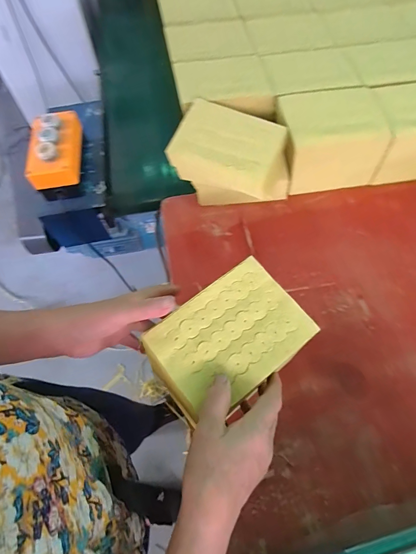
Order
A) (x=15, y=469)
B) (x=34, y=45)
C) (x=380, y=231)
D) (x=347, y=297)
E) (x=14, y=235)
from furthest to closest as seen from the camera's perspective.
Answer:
(x=14, y=235) → (x=34, y=45) → (x=380, y=231) → (x=347, y=297) → (x=15, y=469)

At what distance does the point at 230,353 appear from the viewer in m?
0.339

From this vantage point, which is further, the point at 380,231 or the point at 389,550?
the point at 380,231

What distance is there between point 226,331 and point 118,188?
40.6 centimetres

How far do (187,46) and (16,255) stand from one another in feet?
4.380

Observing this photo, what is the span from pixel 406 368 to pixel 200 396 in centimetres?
30.9

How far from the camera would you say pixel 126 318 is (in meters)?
0.334

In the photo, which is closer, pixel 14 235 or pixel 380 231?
pixel 380 231

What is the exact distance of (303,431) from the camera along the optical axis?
40.3 cm

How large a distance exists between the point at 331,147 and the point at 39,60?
104.6 centimetres

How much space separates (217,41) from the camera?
2.122 feet

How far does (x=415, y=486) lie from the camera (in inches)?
14.43

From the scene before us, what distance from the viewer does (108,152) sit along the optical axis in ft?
2.001

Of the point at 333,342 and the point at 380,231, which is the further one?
the point at 380,231

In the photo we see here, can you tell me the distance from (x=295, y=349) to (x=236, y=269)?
11.2 cm

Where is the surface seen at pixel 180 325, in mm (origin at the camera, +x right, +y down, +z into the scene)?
(-31, 54, 348)

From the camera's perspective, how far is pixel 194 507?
253 millimetres

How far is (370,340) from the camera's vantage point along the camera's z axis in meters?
0.458

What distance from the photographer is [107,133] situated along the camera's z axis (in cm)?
63.0

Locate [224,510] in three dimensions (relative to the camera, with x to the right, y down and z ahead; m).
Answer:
(0.013, 0.191, 0.256)

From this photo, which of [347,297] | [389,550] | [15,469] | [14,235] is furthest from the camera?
[14,235]

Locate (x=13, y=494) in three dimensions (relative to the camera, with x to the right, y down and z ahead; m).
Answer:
(-0.112, 0.126, 0.181)

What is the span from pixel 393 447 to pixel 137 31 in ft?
4.617
